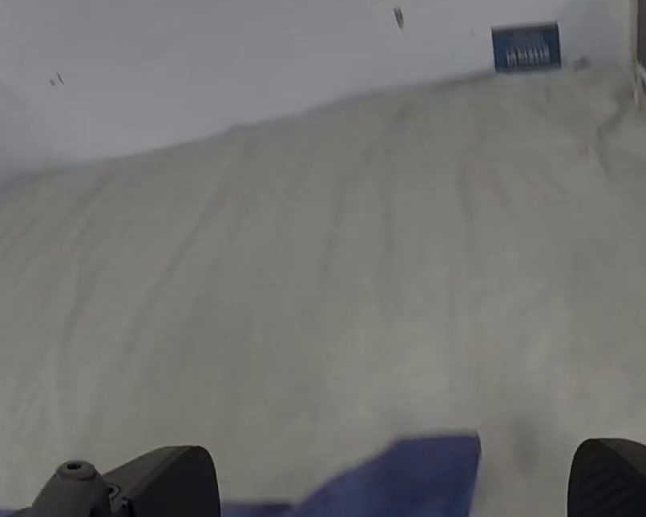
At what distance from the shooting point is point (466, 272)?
46.1 cm

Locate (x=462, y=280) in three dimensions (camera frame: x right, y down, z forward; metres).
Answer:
(0.143, 0.023, 0.453)

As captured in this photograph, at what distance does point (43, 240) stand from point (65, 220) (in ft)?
0.257

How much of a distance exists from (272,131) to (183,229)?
39.5cm

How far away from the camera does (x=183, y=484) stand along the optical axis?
0.311 ft

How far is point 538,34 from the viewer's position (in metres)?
0.961

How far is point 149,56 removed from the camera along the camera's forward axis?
43.21 inches

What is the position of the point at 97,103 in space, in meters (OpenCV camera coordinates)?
(-0.668, -0.432, 1.185)

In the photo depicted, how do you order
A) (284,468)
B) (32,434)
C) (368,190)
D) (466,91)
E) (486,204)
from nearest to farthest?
(284,468) → (32,434) → (486,204) → (368,190) → (466,91)

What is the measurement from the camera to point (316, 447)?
1.150 feet

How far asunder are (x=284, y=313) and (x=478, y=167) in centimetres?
35.8

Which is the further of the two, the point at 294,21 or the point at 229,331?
the point at 294,21

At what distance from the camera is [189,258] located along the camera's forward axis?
2.036 feet

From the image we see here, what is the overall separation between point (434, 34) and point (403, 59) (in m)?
0.099

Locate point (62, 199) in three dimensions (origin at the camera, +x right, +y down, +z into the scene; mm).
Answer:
(-644, -136, 1012)

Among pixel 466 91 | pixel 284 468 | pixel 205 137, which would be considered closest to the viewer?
pixel 284 468

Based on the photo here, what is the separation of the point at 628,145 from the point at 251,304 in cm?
58.3

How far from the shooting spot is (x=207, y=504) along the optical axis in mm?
103

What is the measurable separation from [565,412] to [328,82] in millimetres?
993

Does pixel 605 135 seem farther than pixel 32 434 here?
Yes

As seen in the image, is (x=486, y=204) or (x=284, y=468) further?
(x=486, y=204)

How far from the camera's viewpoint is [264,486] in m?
0.333

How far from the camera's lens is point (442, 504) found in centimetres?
27.2
